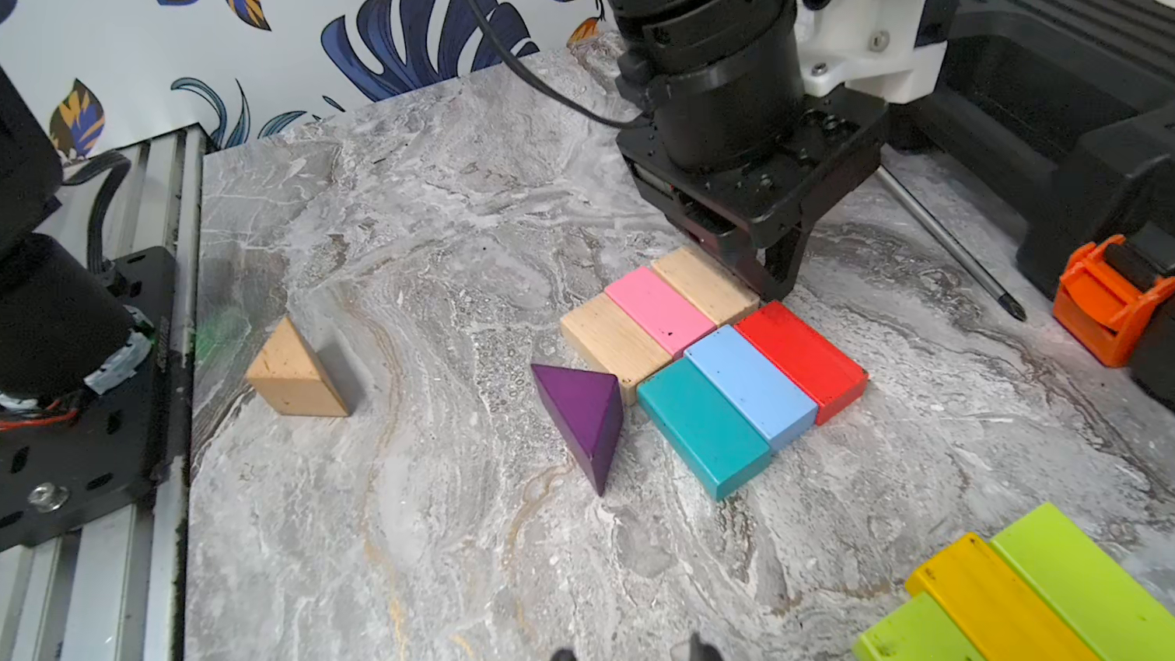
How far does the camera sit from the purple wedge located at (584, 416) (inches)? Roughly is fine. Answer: 9
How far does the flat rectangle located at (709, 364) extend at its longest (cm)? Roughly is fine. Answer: 6
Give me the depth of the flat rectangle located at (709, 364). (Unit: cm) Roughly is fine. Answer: 25
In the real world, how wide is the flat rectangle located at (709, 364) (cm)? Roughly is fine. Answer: 3
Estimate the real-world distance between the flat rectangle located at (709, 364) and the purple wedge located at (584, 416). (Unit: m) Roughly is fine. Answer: 0.07
